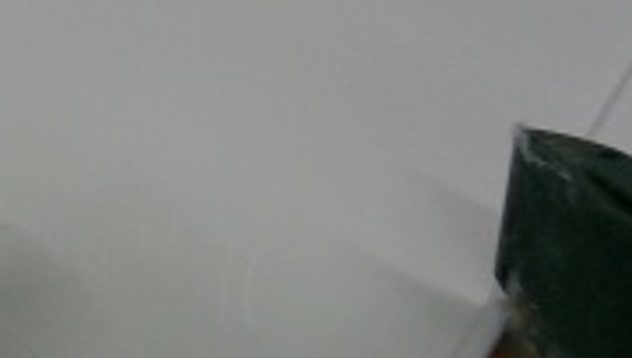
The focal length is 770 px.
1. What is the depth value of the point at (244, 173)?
122mm.
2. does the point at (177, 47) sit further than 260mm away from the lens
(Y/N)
N.
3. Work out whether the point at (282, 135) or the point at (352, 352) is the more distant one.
The point at (282, 135).
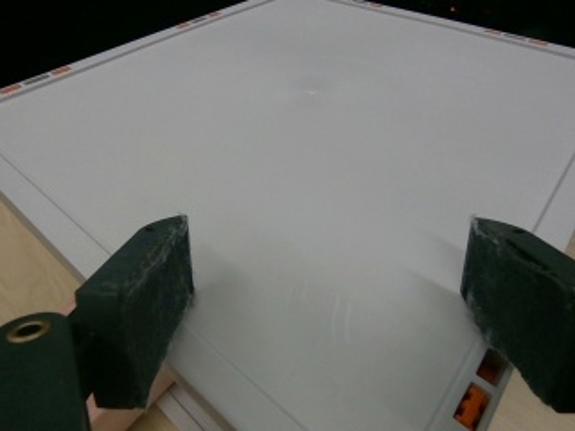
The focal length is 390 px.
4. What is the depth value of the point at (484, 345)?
88mm.
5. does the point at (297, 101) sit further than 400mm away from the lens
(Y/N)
N.
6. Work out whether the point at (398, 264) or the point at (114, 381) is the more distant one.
The point at (398, 264).
